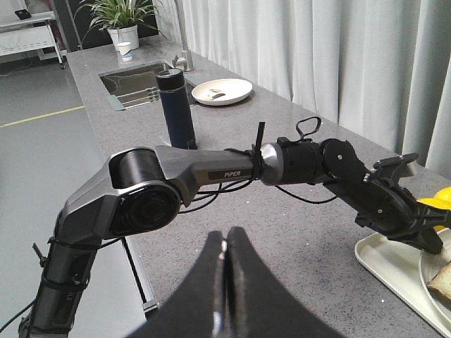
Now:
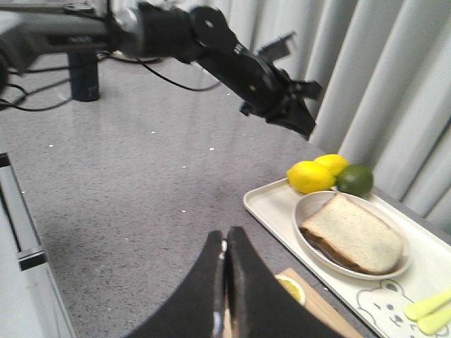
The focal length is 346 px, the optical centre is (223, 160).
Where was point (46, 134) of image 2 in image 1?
hidden
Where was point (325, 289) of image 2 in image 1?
out of view
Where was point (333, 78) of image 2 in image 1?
[446, 95]
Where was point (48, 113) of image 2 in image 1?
hidden
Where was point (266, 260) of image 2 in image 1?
[391, 327]
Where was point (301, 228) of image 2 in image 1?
[430, 288]
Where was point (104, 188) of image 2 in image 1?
hidden
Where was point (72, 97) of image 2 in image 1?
hidden
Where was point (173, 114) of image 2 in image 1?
hidden
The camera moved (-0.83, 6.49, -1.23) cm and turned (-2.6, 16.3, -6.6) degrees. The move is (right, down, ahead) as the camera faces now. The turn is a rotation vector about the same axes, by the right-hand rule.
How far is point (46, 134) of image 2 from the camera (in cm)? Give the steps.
Same point in image 1: hidden, so can't triangulate
Depth by eye ~ 73.6 cm
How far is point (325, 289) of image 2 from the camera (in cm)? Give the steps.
Same point in image 1: out of view, so can't triangulate
Depth by eye ~ 50.6 cm
